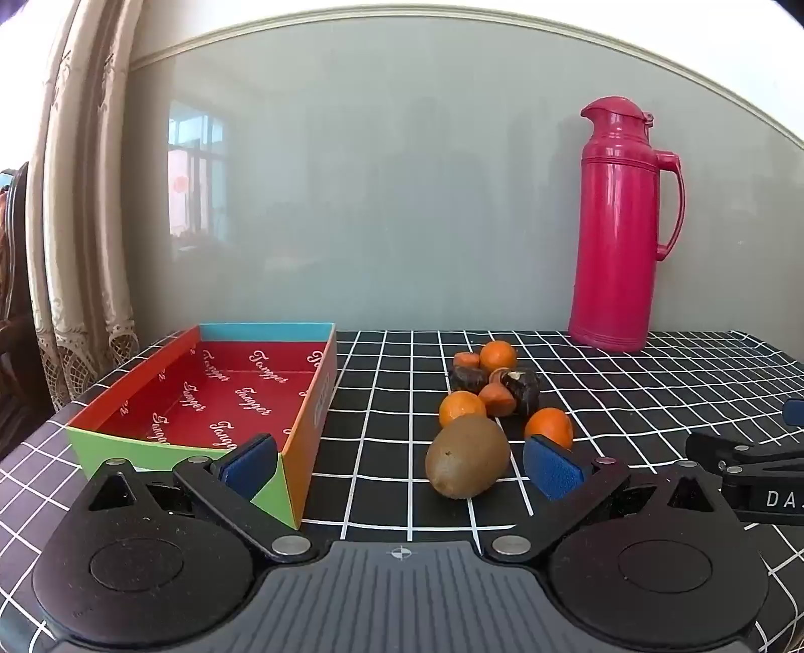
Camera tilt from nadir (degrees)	73 degrees
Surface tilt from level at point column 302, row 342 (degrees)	86 degrees
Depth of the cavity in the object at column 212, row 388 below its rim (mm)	57mm
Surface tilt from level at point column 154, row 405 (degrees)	87 degrees
